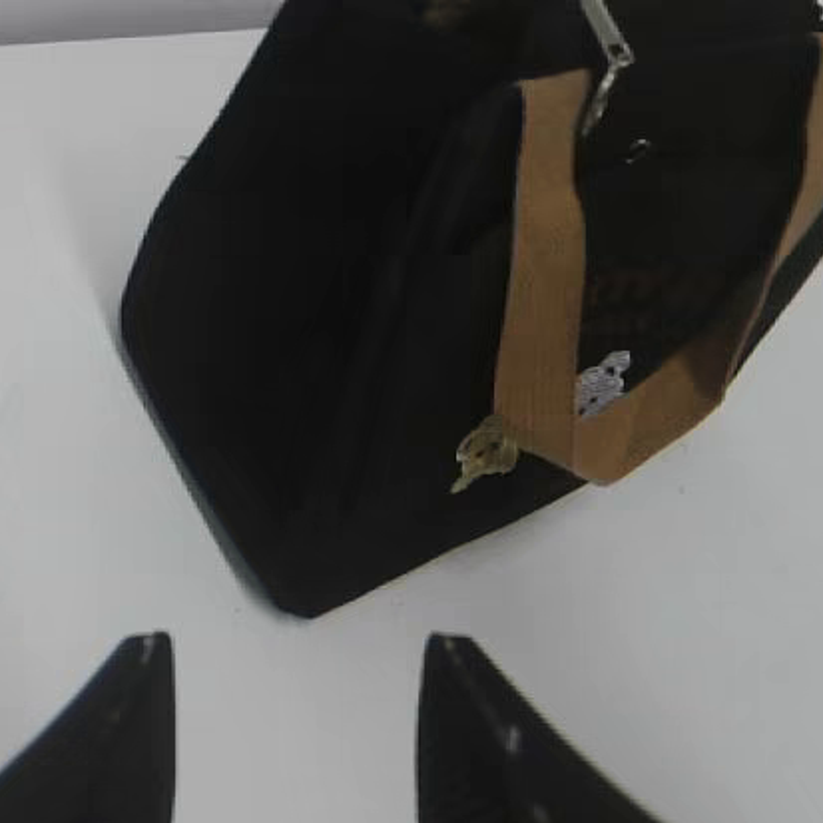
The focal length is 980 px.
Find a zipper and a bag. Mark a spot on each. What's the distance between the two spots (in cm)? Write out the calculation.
Zipper: at (612, 44), depth ≈ 25.6 cm
Bag: at (319, 339), depth ≈ 33.6 cm
Offset across the image ≈ 9.9 cm
Depth offset = 33.6 - 25.6 = 8.0 cm
Straight-line distance = sqrt(offset across the image^2 + depth offset^2) = sqrt(9.9^2 + 8.0^2) = 12.7 cm
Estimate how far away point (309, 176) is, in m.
0.324
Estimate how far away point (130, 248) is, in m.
0.452
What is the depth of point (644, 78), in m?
0.263
